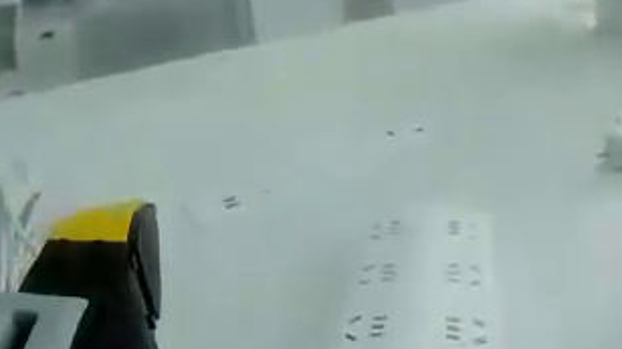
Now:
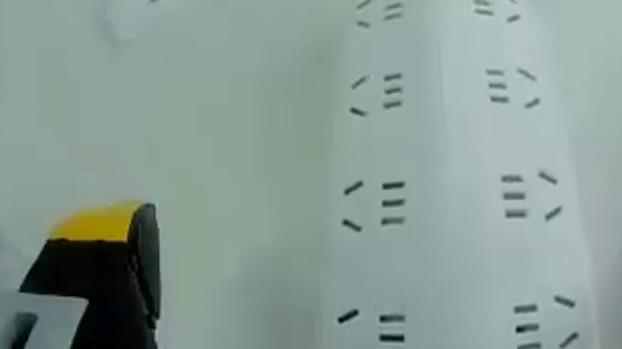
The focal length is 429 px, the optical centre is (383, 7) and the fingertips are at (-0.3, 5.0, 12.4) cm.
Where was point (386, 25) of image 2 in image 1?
[389, 237]
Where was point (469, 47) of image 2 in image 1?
[439, 251]
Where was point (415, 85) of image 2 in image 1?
[401, 270]
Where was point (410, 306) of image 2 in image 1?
out of view
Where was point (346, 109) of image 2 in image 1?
[355, 281]
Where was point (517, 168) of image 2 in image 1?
[458, 315]
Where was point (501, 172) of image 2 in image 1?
[447, 315]
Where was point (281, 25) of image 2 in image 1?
[317, 236]
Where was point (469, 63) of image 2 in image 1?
[438, 260]
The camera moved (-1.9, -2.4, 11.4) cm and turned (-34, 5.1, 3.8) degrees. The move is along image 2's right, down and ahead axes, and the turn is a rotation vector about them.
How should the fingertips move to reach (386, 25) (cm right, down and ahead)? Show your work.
In image 1: (389, 237)
Lens distortion: too large to triangulate
Depth by eye ≈ 19.7 cm
Right of the camera = (x - centre x) × depth / focal length = (386 - 383) × 19.7 / 429 = 0.1 cm
Down from the camera = (y - centre y) × depth / focal length = (25 - 7) × 19.7 / 429 = 0.8 cm
Offset = (right, down, depth) - fingertips = (0.1, 0.8, 19.7) - (-0.3, 5.0, 12.4) = (0.4, -4.2, 7.3) cm
Between the fingers? no
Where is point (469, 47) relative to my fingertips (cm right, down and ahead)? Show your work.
In image 1: (439, 251)
Lens distortion: too large to triangulate
Depth by eye ≈ 17.7 cm
Right of the camera = (x - centre x) × depth / focal length = (469 - 383) × 17.7 / 429 = 3.5 cm
Down from the camera = (y - centre y) × depth / focal length = (47 - 7) × 17.7 / 429 = 1.7 cm
Offset = (right, down, depth) - fingertips = (3.5, 1.7, 17.7) - (-0.3, 5.0, 12.4) = (3.8, -3.3, 5.3) cm
Between the fingers? no
